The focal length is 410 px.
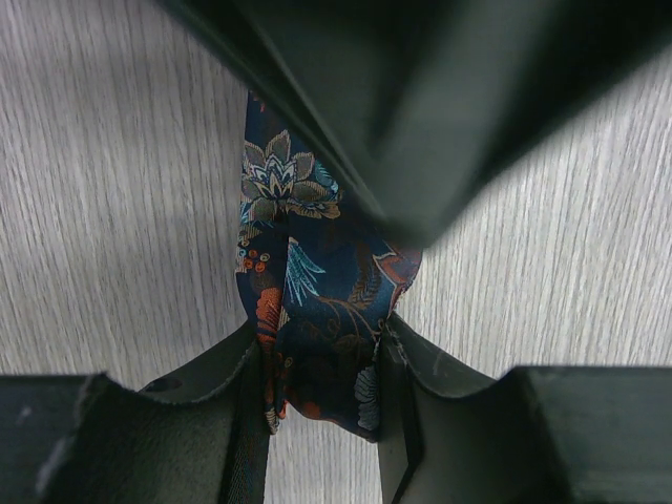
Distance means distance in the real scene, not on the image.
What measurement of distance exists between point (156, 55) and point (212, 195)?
0.046 metres

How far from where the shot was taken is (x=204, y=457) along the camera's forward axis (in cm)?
5.9

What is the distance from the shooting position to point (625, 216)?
0.494 feet

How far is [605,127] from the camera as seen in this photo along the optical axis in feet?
0.461

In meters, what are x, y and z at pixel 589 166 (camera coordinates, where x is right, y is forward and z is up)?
(0.089, 0.144, 0.031)

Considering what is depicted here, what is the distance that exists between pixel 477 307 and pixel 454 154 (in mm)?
100

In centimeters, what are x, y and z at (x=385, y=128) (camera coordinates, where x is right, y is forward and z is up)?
(0.8, 6.9, 2.1)

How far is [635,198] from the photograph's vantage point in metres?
0.149

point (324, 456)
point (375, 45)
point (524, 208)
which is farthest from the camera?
point (324, 456)

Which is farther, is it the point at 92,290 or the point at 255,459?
the point at 92,290

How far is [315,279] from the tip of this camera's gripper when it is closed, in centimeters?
5.1

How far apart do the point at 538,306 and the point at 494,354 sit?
0.084 ft

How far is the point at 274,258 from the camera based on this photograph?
105 millimetres

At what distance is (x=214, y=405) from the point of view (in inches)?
2.38

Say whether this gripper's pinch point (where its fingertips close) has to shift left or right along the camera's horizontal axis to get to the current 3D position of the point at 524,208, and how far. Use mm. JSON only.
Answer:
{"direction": "right", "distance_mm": 71}

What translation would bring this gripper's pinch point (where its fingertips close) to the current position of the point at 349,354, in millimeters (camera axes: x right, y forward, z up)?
(6, -47, -7)

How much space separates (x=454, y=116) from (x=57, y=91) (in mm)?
127

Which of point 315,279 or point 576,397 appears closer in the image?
point 576,397

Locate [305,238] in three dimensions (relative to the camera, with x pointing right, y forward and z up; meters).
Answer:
(-0.008, 0.105, 0.004)

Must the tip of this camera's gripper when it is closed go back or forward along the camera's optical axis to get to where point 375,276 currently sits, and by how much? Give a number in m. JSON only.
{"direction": "back", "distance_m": 0.044}

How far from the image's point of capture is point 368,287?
103mm

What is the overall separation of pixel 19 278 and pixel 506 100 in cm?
16.5

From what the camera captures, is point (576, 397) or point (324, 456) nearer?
point (576, 397)

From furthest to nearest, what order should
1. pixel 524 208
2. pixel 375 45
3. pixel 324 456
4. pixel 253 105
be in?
pixel 324 456 > pixel 524 208 > pixel 253 105 > pixel 375 45

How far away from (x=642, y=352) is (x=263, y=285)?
0.533 feet

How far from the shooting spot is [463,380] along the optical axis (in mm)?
74

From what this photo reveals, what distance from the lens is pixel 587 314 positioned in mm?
162
